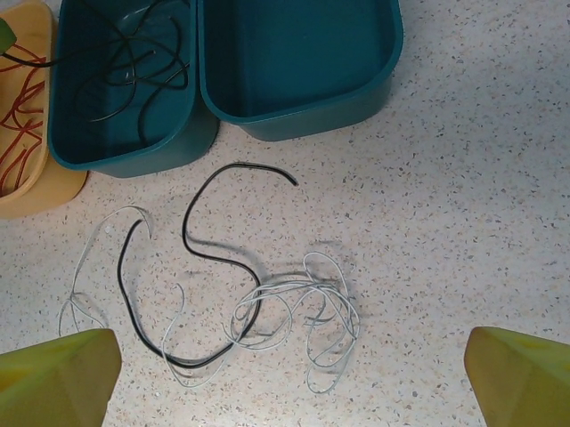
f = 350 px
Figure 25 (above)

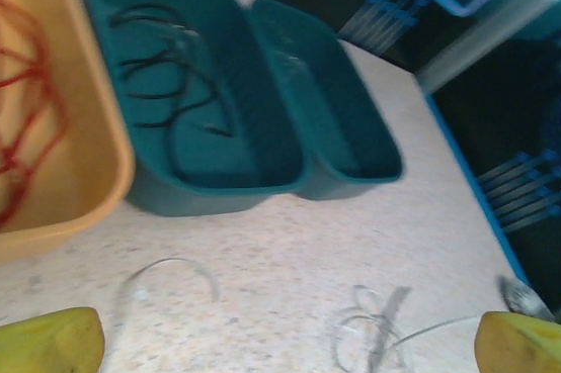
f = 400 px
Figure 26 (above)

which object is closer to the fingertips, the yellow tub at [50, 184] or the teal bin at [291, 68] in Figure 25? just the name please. the teal bin
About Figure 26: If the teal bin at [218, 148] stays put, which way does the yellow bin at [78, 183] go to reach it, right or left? right
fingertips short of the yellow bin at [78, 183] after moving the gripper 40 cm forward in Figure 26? no
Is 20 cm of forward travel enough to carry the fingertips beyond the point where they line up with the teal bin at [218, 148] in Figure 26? no
